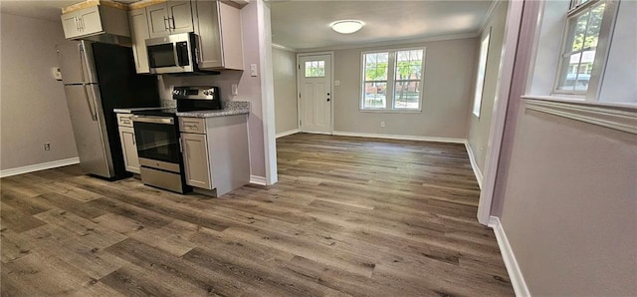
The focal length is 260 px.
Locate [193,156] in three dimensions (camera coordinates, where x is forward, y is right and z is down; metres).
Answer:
(2.69, -1.28, 0.09)

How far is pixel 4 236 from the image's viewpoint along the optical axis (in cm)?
203

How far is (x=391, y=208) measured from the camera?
2475mm

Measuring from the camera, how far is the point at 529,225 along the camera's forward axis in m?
1.43

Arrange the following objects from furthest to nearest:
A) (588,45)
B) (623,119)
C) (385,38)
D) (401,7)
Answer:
(385,38) > (401,7) > (588,45) > (623,119)

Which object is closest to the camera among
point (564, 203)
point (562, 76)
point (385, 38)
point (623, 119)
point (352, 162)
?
point (623, 119)

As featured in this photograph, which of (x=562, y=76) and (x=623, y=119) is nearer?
(x=623, y=119)

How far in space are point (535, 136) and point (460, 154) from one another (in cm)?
328

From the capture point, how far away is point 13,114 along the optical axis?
138 inches

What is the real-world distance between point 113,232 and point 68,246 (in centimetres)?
27

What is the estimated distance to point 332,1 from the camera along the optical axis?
10.4 ft

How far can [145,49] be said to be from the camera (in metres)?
3.12

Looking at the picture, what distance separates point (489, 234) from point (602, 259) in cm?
131

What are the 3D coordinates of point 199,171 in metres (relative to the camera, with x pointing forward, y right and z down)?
(2.70, -1.23, 0.24)

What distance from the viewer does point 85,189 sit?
9.86 ft

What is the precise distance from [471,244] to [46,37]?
5.73 m

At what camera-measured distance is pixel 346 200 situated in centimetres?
267

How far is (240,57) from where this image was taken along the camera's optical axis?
285 centimetres

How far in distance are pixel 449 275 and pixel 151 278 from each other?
70.2 inches

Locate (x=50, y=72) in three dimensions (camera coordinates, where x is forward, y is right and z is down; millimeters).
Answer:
(3768, -3860, -1096)

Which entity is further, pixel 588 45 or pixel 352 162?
pixel 352 162

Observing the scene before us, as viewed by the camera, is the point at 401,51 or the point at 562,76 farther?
the point at 401,51

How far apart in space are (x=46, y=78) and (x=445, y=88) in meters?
6.72
